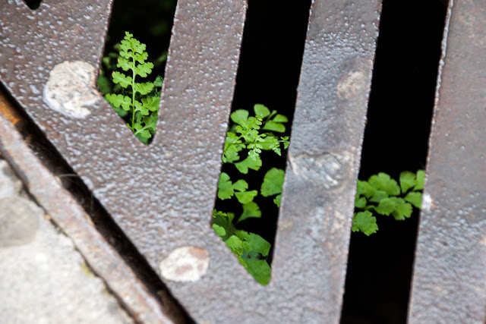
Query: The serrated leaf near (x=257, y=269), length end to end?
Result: About 1.7 cm, I think.
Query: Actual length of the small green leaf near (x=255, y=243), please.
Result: I'd guess 1.8 cm.
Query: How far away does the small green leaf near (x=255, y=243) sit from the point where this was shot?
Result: The depth is 30.4 cm.
